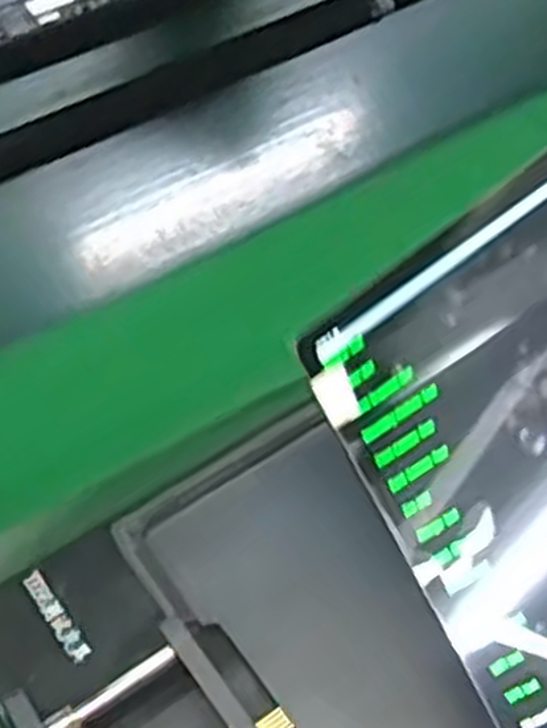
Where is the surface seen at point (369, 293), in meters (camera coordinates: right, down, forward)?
(0.046, -0.031, 0.458)

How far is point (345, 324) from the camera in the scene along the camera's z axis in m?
0.46

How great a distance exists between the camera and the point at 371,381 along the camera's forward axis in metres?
0.45

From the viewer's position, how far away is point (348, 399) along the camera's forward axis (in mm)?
450

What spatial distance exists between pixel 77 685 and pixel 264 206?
385 mm

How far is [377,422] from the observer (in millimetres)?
440

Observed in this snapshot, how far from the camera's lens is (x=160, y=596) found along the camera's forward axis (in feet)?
1.59

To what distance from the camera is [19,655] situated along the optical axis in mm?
489

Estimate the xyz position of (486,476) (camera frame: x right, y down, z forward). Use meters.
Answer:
(0.093, 0.049, 0.411)

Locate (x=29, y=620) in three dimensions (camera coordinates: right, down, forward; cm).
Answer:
(-12.4, 13.3, 50.0)

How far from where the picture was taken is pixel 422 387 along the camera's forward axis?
434 millimetres

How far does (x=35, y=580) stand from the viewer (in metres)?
0.51

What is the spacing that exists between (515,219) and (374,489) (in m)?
0.14

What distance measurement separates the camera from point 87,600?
1.635 feet
